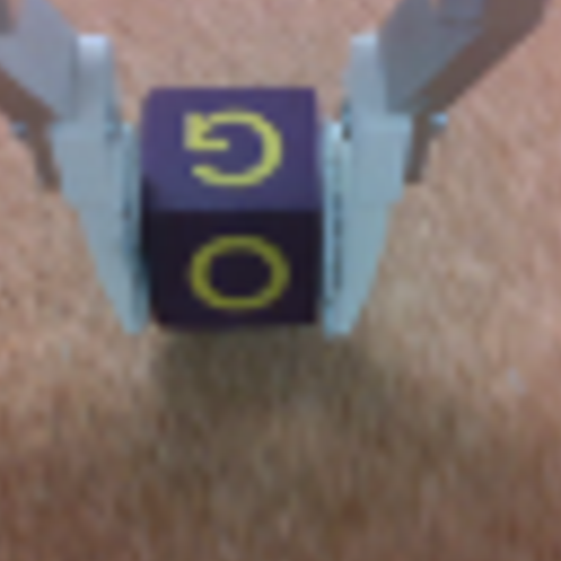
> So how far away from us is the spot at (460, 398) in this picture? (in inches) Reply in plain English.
The spot at (460, 398) has a depth from the camera of 7.8 in.
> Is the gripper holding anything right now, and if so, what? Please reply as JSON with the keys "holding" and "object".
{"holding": true, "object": "dark purple block with yellow letters"}
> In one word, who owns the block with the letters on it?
Unknown
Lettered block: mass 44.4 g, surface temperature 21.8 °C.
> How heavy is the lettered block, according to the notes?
The lettered block has a mass of 44.4 g.
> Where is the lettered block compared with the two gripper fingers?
Between the two fingers
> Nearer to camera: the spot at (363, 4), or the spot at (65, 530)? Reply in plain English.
In this photo, of the spot at (363, 4) and the spot at (65, 530), the one closer to the camera is the spot at (65, 530).
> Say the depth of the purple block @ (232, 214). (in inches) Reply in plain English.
Along the camera's viewing axis, the purple block @ (232, 214) is 6.7 in out.
